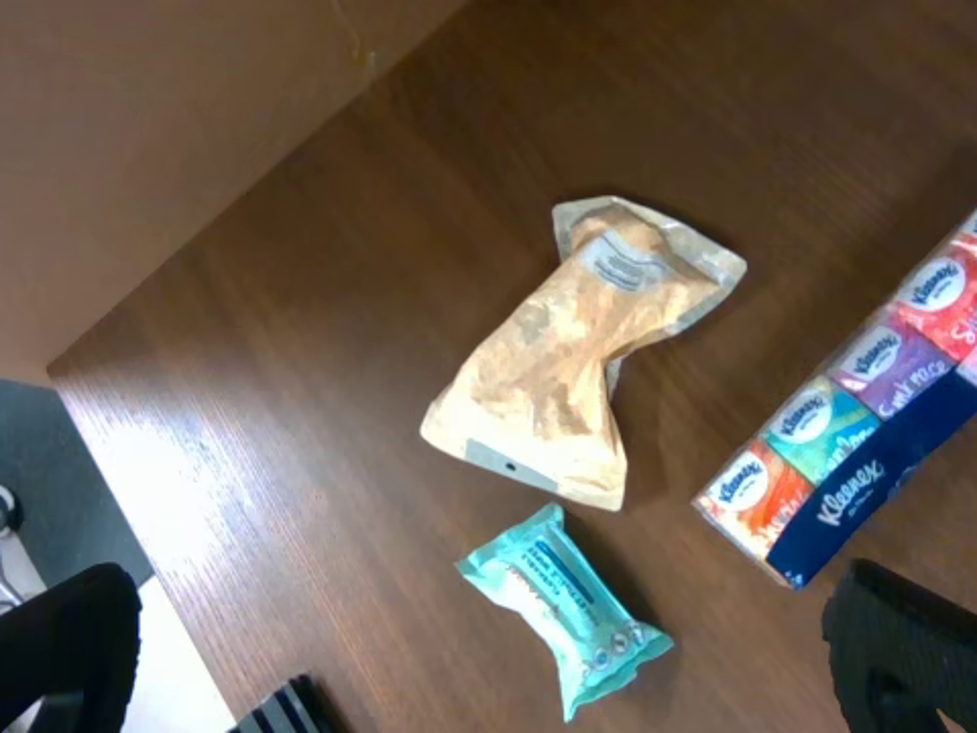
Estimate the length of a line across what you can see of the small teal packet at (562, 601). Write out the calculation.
Physical size ≈ 11.4 cm
Endpoints: (511, 529), (623, 686)
Size in pixels = √((623 − 511)² + (686 − 529)²) = 193 px
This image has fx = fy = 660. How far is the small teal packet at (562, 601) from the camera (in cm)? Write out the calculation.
Depth = focal length × physical size / size in pixels = 660 × 11.4 / 193 = 39.0 cm
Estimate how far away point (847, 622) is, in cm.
7.8
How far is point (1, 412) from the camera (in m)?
1.577
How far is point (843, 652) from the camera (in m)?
0.079
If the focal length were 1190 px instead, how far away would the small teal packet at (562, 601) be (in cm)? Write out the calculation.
Depth = focal length × physical size / size in pixels = 1190 × 11.4 / 193 = 70.3 cm
